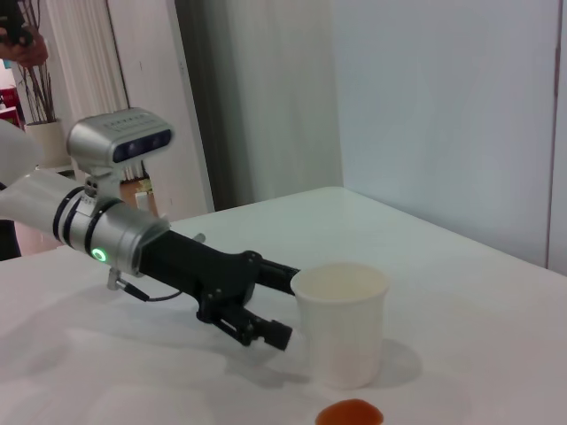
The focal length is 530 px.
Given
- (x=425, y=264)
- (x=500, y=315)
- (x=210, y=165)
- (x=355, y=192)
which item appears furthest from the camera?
(x=210, y=165)

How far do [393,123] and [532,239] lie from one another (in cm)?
27.5

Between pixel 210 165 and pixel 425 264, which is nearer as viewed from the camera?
pixel 425 264

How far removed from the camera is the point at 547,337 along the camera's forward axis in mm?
478

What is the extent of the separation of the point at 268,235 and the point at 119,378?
13.54 inches

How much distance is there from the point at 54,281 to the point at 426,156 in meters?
0.523

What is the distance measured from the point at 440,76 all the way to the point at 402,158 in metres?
0.147

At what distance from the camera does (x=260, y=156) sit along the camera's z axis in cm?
200.0

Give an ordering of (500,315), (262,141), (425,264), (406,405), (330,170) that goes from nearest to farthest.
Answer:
(406,405) → (500,315) → (425,264) → (330,170) → (262,141)

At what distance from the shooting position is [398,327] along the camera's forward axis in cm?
51.3

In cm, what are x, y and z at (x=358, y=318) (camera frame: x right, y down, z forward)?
(5.2, 7.9, 40.4)

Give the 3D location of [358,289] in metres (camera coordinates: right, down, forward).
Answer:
(0.058, 0.063, 0.447)

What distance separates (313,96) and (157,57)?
1.048 meters

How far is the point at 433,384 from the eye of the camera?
0.429 m

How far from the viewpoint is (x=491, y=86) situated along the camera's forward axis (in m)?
0.626

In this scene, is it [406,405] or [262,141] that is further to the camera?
[262,141]

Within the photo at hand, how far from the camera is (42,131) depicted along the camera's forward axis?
13.943ft

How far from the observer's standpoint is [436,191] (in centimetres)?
75.5

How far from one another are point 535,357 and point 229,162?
198.5 centimetres

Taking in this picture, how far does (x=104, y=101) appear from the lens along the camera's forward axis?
13.800ft

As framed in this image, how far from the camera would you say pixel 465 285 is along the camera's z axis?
22.92 inches

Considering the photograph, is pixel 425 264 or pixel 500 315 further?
pixel 425 264

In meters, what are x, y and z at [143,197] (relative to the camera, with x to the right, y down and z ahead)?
(-0.965, -0.114, 3.569)
